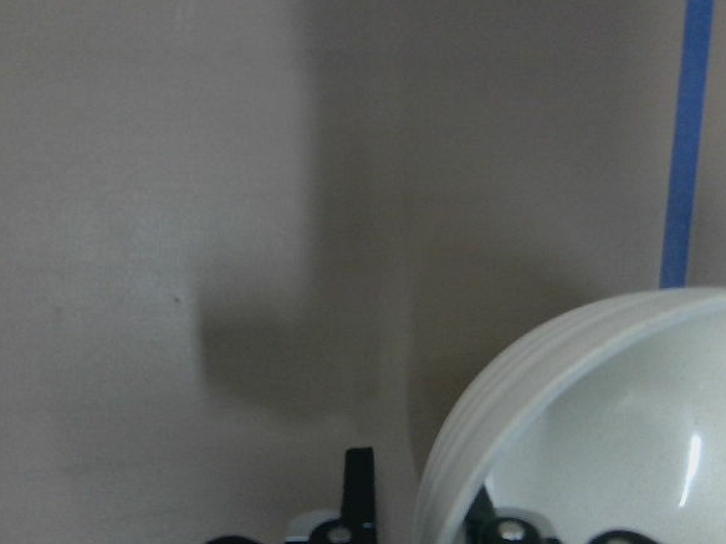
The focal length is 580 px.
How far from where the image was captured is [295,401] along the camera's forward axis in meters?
0.183

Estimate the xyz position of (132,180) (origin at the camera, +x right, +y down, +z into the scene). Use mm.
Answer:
(-65, -26, 163)

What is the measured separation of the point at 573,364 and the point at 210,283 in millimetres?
104

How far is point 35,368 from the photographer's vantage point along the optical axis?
168 millimetres

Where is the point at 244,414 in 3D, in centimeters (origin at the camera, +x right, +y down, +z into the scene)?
(-3.7, 4.5, 18.1)

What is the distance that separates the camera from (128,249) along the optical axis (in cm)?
16.6

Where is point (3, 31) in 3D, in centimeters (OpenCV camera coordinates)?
(-9.4, -6.3, 15.1)

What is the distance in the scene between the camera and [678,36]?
18.2 centimetres

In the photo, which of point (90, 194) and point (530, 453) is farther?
point (530, 453)

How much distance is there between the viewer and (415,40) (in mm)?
169

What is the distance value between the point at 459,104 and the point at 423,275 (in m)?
0.053

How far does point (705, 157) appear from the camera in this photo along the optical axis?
0.630 ft

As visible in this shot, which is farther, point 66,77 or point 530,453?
point 530,453

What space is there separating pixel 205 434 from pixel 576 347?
114 mm

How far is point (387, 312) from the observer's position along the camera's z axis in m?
0.183

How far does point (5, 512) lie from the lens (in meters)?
0.174

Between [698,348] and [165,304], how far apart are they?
6.26 inches

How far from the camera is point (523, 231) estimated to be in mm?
186

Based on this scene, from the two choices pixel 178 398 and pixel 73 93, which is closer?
pixel 73 93

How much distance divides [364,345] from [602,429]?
84mm

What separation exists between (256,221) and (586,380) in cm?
11.6
